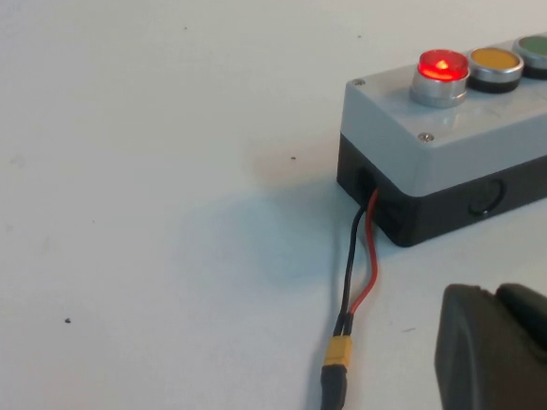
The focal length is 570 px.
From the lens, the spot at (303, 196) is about 13.5 inches away.
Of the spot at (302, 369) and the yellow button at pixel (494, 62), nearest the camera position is the spot at (302, 369).
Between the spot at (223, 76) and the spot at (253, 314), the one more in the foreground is the spot at (253, 314).
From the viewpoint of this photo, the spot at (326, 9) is 22.0 inches away.
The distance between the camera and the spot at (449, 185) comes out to 11.4 inches.
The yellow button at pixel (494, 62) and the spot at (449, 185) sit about 2.7 inches from each other.
